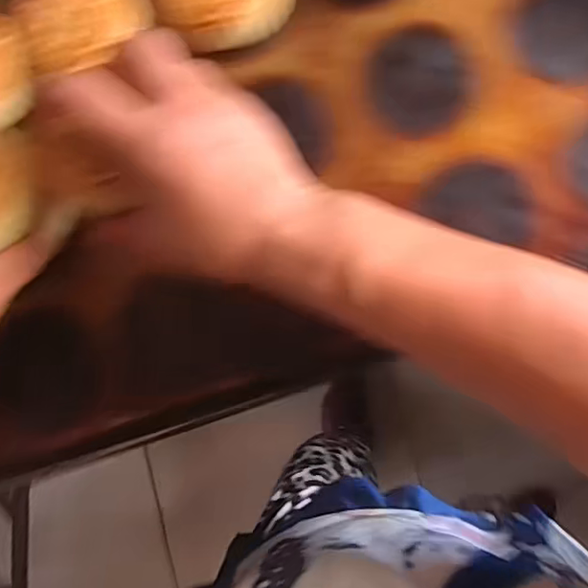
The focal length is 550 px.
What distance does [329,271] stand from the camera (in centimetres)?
23.2

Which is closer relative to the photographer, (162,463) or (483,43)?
(483,43)

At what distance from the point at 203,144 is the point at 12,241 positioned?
125 mm

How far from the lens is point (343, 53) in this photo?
34.1cm

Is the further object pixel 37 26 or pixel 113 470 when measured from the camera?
pixel 113 470

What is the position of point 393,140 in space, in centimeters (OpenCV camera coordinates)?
(6.2, -9.7, 33.9)

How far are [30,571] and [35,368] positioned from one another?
1150 mm

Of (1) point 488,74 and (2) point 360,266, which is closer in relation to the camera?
(2) point 360,266

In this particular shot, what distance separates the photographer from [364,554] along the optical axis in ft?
1.094

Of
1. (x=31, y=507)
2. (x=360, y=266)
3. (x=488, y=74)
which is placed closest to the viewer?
(x=360, y=266)

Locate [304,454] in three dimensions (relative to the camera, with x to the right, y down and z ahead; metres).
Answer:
(0.016, 0.239, 0.845)

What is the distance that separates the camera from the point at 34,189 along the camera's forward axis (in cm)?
29.8

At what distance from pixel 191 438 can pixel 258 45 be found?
3.887 feet

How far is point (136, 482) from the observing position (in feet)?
4.447

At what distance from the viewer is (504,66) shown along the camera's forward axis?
0.329 m

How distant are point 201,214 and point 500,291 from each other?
13.0cm

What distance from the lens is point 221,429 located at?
1393mm

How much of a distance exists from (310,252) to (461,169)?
5.95 inches

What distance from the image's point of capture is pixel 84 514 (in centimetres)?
132.1

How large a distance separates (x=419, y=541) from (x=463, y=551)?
0.028 meters

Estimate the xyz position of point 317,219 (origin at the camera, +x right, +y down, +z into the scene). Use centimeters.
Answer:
(1.1, -3.3, 24.3)

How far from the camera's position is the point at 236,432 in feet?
4.539

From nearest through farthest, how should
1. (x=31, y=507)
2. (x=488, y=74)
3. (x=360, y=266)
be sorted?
(x=360, y=266) → (x=488, y=74) → (x=31, y=507)
